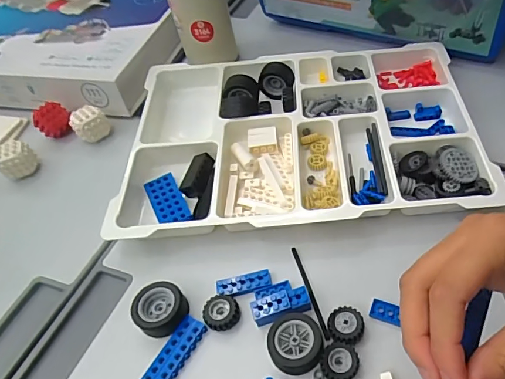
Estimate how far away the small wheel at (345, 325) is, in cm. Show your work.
Edge pixels: (346, 306), (346, 343)
Physical span ~ 3.1 cm
Span in pixels = 343 - 306 = 37 px
Focal length ~ 430 px
Depth = focal length * physical span / span in pixels = 430 * 3.1 / 37 = 36.0 cm
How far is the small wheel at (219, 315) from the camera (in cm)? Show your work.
Edge pixels: (202, 313), (241, 313)
Physical span ~ 3.3 cm
Span in pixels = 241 - 202 = 39 px
Depth = focal length * physical span / span in pixels = 430 * 3.3 / 39 = 36.4 cm
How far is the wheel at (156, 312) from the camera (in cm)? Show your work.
Edge pixels: (178, 287), (139, 328)
Physical span ~ 4.8 cm
Span in pixels = sqrt((178 - 139)**2 + (328 - 287)**2) = 57 px
Depth = focal length * physical span / span in pixels = 430 * 4.8 / 57 = 36.2 cm
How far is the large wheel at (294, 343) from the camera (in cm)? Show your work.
Edge pixels: (294, 312), (294, 375)
Physical span ~ 5.0 cm
Span in pixels = 375 - 312 = 63 px
Depth = focal length * physical span / span in pixels = 430 * 5.0 / 63 = 34.1 cm
